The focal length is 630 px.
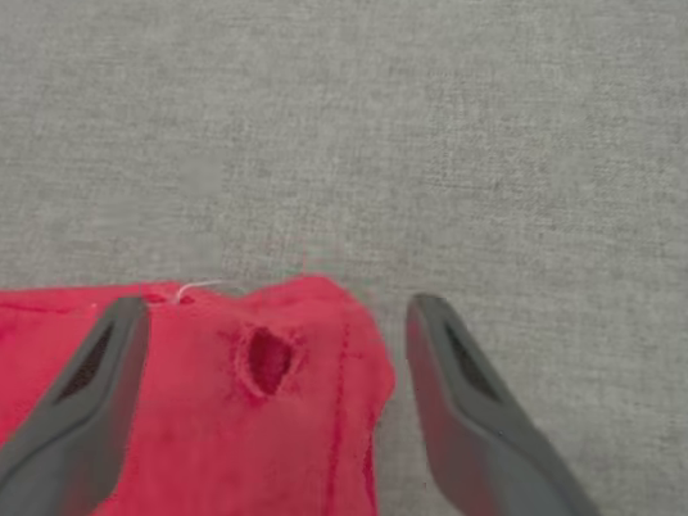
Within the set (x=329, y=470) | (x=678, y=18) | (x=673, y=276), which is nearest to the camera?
(x=329, y=470)

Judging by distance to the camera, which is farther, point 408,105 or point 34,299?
point 408,105

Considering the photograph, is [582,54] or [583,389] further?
[582,54]

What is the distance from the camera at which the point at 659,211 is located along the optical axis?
18.6 cm

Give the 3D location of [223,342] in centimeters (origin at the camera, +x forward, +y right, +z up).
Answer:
(14.9, -2.8, -2.0)

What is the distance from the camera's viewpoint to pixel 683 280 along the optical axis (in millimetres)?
178

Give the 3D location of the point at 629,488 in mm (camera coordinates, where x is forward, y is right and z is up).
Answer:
(158, 64, -52)

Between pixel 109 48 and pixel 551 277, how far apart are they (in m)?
0.17

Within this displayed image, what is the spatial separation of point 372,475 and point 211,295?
58 mm

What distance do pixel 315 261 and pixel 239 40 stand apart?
0.297ft

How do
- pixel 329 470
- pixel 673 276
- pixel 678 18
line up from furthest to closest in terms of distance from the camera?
pixel 678 18 → pixel 673 276 → pixel 329 470

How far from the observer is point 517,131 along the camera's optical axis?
0.20 metres

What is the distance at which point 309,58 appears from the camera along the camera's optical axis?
0.694ft

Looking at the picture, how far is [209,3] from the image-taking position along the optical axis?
0.23m

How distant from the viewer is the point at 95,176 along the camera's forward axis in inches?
7.55

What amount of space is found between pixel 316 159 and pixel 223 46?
6.0 cm

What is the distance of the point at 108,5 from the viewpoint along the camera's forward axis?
227 mm

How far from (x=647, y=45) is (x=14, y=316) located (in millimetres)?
211

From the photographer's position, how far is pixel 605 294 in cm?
17.6

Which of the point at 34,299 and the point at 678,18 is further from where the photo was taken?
the point at 678,18

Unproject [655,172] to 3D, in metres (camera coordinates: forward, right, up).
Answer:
(0.191, 0.088, 0.025)

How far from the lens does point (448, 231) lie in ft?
0.60

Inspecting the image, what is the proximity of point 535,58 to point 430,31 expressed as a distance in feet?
0.12
